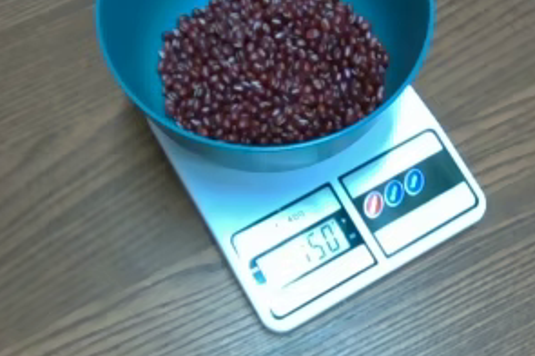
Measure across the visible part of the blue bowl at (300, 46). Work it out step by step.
Physical size ~ 15.9 cm
Edges: (102, 46), (427, 46)
Apparent size = 427 - 102 = 325 px
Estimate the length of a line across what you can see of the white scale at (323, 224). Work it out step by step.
Physical size ~ 15.2 cm
Edges: (213, 234), (429, 111)
Apparent size = sqrt((429 - 213)**2 + (234 - 111)**2) = 249 px
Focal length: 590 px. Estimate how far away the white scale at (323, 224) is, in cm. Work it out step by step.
Depth = focal length * physical size / apparent size = 590 * 15.2 / 249 = 36.0 cm
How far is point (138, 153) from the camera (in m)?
0.379
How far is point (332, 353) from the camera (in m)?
0.340
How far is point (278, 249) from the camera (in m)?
0.339
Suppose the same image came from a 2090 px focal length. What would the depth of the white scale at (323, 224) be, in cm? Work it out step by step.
Depth = focal length * physical size / apparent size = 2090 * 15.2 / 249 = 127.6 cm
